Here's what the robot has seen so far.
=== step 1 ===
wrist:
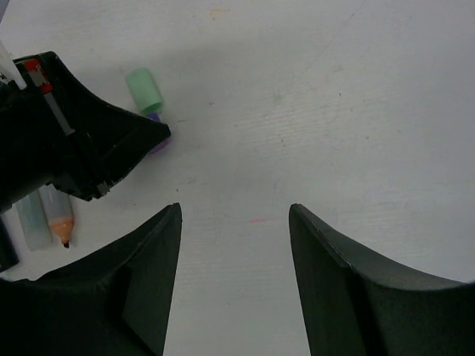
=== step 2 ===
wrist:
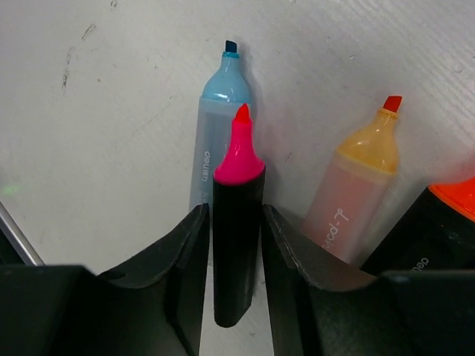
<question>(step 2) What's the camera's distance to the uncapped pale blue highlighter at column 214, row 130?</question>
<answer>~0.144 m</answer>
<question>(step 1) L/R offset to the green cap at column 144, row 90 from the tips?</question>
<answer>0.085 m to the left</answer>
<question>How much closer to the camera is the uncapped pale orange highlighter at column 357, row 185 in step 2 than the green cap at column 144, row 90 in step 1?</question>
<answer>0.186 m</answer>
